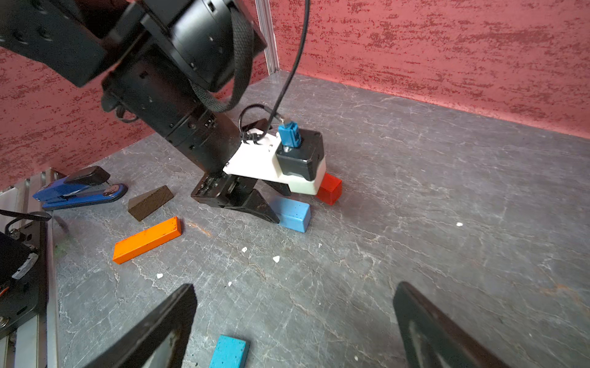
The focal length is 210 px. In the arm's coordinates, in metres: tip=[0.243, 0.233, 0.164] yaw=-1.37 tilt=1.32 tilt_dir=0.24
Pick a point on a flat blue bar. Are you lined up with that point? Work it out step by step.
Flat blue bar: pixel (228, 352)
Spot straight below the gripper: (317, 367)
Gap right in the picture ≈ -0.083 m
Gap up in the picture ≈ 0.010 m
Picture right, in the arm's axes = (cos(yaw), sin(yaw)) = (cos(-1.37), sin(-1.37)) = (0.199, -0.980)
Picture up, in the arm's axes = (-sin(yaw), cos(yaw)) = (0.980, 0.199)
Move = gap right · picture right + gap up · picture up = -0.083 · (0.199, -0.980) + 0.010 · (0.980, 0.199) = (-0.007, 0.083) m
New position = tip + move = (0.243, 0.233) + (-0.007, 0.083) = (0.236, 0.316) m
Distance to move = √((-0.007)² + 0.083²) = 0.083 m
Lined up (within 0.02 m)? 0.083 ≥ 0.02, so no
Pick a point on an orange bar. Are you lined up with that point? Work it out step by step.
Orange bar: pixel (146, 239)
Spot straight below the gripper: (317, 367)
Gap right in the picture ≈ -0.237 m
Gap up in the picture ≈ 0.136 m
Picture right, in the arm's axes = (cos(yaw), sin(yaw)) = (cos(-1.37), sin(-1.37)) = (0.199, -0.980)
Picture up, in the arm's axes = (-sin(yaw), cos(yaw)) = (0.980, 0.199)
Move = gap right · picture right + gap up · picture up = -0.237 · (0.199, -0.980) + 0.136 · (0.980, 0.199) = (0.086, 0.259) m
New position = tip + move = (0.243, 0.233) + (0.086, 0.259) = (0.329, 0.492) m
Distance to move = √(0.086² + 0.259²) = 0.273 m
Lined up (within 0.02 m)? 0.273 ≥ 0.02, so no
